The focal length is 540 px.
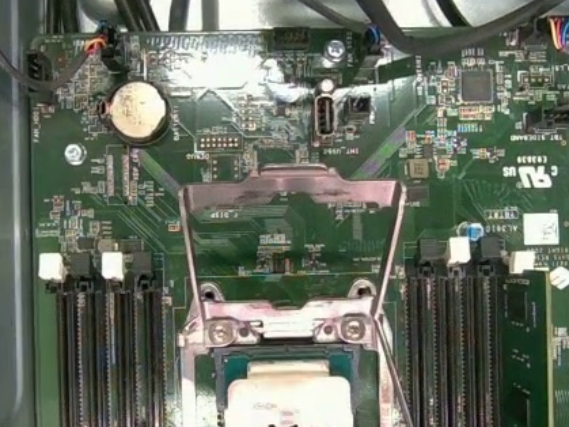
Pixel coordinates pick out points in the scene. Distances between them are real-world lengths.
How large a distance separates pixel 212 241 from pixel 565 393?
5.60 inches

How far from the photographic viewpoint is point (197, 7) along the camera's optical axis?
0.709 feet

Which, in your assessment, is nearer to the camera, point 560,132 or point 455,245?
point 455,245

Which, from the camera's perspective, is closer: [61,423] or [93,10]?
[61,423]

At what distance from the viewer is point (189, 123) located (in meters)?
0.198

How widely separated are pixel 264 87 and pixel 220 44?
0.074 ft

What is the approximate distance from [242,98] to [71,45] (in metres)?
0.066

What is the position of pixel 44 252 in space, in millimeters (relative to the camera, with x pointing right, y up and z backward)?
(-87, -14, -191)

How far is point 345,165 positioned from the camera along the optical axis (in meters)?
0.199

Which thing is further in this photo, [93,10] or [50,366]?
[93,10]

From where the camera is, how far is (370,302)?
0.637 ft

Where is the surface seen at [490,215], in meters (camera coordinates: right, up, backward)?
(0.076, -0.001, -0.200)

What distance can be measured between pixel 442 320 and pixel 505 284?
2.5 centimetres

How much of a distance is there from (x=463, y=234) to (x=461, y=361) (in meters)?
0.046

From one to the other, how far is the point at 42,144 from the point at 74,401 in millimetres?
93

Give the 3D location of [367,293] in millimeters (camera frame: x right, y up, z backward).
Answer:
(30, -29, -195)

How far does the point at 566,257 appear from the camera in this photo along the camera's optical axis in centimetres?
20.0

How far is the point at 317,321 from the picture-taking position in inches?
7.46

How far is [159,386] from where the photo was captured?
18.8 cm

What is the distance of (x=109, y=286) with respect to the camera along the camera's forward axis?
18.6cm

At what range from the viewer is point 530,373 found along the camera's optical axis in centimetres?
17.2
